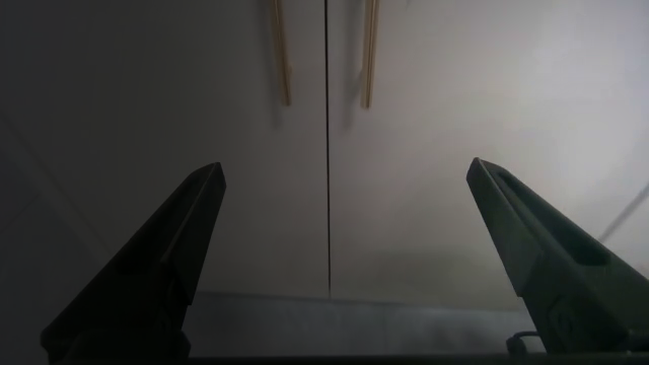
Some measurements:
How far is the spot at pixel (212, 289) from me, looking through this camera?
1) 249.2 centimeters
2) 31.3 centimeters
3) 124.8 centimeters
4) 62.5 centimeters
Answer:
4
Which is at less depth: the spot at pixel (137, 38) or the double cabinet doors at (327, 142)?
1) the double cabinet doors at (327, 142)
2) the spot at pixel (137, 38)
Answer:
2
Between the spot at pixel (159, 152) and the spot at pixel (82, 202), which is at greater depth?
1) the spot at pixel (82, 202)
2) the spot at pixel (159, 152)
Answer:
1
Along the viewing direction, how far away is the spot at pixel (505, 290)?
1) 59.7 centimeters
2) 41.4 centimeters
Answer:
1
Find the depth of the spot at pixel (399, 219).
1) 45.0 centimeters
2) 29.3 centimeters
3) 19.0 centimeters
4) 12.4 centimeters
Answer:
1
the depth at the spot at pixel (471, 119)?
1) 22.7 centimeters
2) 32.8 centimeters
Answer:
2
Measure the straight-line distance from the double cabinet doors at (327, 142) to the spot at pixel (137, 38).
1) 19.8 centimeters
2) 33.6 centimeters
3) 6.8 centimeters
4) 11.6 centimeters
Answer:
1
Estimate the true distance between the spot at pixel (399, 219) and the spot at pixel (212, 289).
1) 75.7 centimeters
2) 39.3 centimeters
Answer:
2
